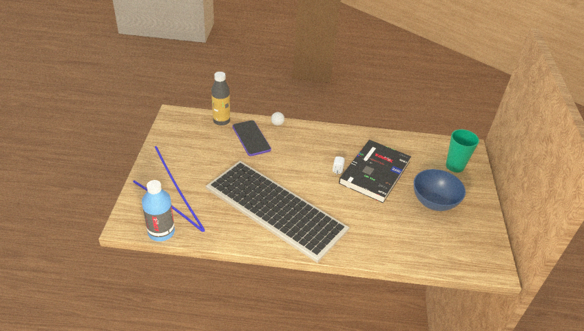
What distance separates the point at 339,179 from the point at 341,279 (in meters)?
0.878

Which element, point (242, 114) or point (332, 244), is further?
point (242, 114)

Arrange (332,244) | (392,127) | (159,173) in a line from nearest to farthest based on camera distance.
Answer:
(332,244)
(159,173)
(392,127)

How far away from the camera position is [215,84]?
1.492 m

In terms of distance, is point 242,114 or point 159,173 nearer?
point 159,173

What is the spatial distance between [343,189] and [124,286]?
1.121m

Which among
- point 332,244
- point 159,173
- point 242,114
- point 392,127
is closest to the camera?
point 332,244

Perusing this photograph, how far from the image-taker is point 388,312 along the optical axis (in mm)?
2078

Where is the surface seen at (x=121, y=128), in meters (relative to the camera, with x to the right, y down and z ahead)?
(-0.886, -0.191, 2.789)

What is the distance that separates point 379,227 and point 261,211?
0.294 meters

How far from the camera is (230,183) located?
138.1 centimetres

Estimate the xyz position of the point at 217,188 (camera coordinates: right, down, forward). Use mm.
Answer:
(-188, 59, 1361)

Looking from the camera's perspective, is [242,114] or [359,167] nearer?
[359,167]

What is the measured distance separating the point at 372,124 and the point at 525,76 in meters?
1.592

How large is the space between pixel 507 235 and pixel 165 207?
82.7 centimetres

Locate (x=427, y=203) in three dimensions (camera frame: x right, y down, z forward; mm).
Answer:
(335, 95, 1330)

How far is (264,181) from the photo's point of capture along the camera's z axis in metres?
1.396

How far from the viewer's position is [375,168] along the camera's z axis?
1444 millimetres

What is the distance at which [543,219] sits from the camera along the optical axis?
1161 millimetres

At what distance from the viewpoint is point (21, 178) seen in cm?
248.7

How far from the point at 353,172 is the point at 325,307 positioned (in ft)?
2.757

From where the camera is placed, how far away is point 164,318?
6.576 ft

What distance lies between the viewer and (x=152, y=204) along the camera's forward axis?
1173 millimetres
